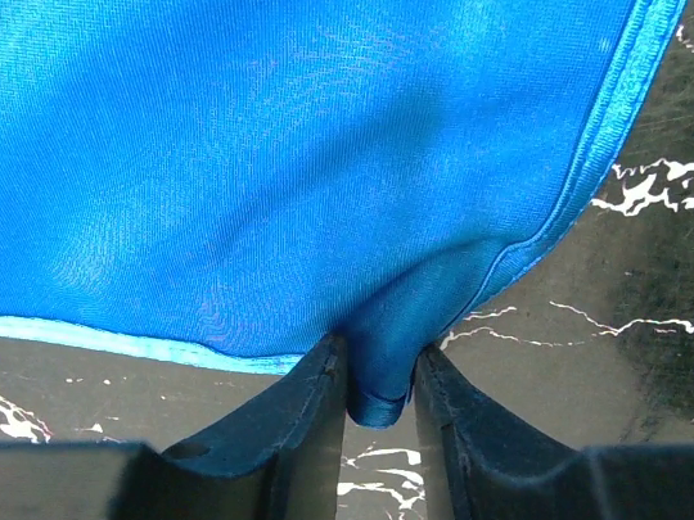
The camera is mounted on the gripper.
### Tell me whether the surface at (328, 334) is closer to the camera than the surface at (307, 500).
No

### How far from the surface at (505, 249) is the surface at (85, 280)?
approx 10.5cm

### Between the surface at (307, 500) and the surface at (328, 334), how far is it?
Roughly 6.5cm.

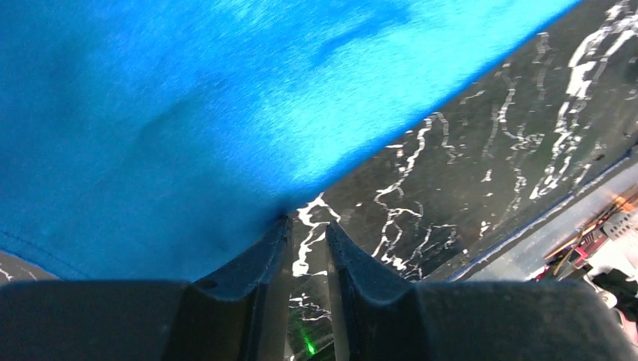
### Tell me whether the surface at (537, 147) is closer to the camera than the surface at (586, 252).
Yes

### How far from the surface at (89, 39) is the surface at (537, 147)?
approx 29.4cm

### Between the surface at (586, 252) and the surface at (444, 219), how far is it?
Roughly 81.1cm.

